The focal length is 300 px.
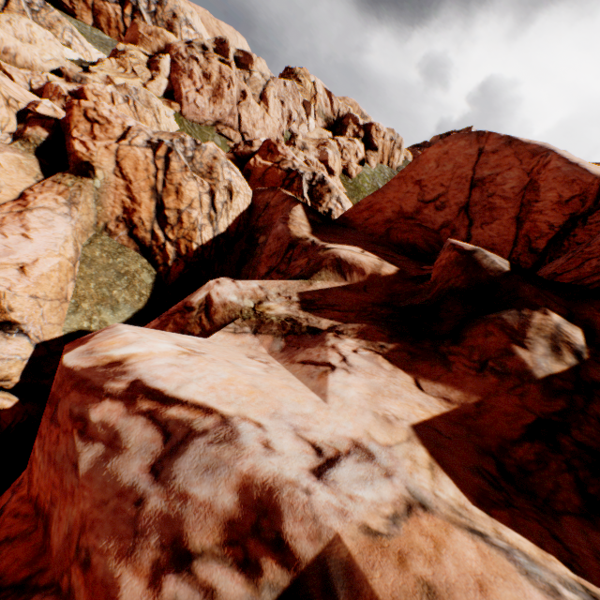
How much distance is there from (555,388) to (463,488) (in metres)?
3.89

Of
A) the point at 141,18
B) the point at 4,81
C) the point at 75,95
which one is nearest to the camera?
the point at 4,81

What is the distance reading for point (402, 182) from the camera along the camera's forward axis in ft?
77.9

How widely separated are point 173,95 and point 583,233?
111ft

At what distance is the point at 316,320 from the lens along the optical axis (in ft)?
34.9

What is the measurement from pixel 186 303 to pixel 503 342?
1008 centimetres

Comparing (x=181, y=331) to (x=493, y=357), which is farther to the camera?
(x=181, y=331)

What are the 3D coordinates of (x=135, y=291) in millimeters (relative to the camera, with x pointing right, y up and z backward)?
(-9221, 499, -16812)

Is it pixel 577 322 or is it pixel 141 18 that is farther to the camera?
pixel 141 18

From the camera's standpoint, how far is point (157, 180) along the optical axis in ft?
60.5

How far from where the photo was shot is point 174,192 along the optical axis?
61.6ft

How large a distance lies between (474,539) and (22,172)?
22.9 meters

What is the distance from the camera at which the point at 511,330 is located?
26.3 feet

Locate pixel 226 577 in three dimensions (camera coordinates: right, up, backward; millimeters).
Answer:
(-700, -2633, -2852)

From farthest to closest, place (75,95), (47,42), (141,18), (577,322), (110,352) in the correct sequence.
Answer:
(141,18)
(47,42)
(75,95)
(577,322)
(110,352)

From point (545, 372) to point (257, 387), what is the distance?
6.49 m

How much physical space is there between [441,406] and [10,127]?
1001 inches

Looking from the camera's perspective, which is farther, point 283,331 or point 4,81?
point 4,81

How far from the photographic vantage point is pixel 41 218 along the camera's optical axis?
14570 mm

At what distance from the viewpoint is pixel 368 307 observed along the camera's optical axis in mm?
12062

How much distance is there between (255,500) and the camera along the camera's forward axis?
3.34 meters

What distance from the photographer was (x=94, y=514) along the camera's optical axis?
3264 mm

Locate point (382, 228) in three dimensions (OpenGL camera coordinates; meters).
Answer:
(6.45, 5.64, -23.59)
